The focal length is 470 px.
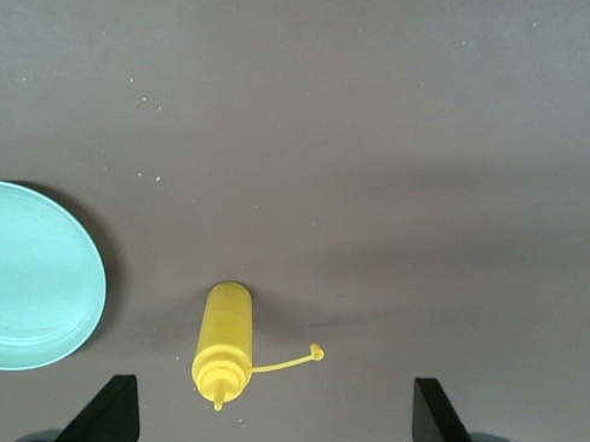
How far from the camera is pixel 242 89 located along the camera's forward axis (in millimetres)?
450

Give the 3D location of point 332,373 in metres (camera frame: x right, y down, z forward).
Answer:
(0.043, 0.175, 0.538)

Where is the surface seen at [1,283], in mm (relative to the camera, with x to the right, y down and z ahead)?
(-301, 65, 488)

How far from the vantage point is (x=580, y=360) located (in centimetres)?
55.1

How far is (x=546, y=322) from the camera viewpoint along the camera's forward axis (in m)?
0.535

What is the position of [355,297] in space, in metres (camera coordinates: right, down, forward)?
(0.066, 0.083, 0.513)

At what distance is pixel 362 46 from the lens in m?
0.444

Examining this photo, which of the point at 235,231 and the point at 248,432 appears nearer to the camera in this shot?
the point at 235,231

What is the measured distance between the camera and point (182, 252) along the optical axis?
492 millimetres

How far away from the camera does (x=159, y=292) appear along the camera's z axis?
50.3 centimetres

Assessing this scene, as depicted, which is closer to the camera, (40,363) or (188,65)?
(188,65)

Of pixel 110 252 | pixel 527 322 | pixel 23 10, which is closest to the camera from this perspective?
pixel 23 10

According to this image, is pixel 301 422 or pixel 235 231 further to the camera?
pixel 301 422

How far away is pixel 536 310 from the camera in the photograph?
529 millimetres

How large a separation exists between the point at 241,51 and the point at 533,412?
54.1cm

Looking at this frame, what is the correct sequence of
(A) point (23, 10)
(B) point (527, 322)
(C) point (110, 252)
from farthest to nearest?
(B) point (527, 322)
(C) point (110, 252)
(A) point (23, 10)

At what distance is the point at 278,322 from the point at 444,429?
16.15 inches

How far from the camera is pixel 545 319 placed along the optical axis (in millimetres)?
533

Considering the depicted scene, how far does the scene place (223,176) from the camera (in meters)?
0.472

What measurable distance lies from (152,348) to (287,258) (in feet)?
0.594

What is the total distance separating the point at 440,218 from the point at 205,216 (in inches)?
9.69

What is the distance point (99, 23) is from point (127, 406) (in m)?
0.391

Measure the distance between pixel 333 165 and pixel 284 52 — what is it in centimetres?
11.8
